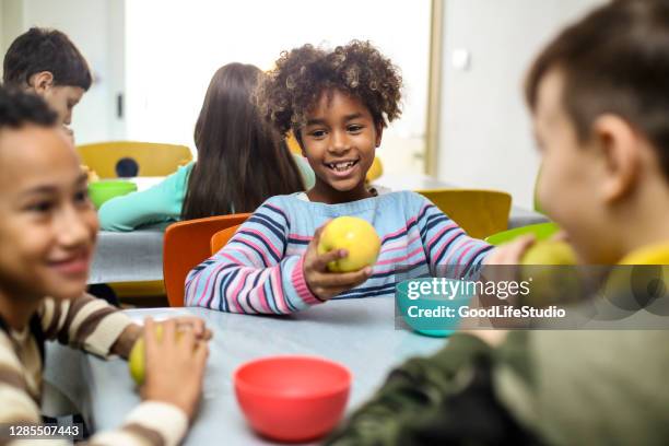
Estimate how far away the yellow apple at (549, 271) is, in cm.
81.3
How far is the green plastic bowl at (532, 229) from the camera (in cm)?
153.8
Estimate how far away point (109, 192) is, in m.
2.241
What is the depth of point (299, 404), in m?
0.730
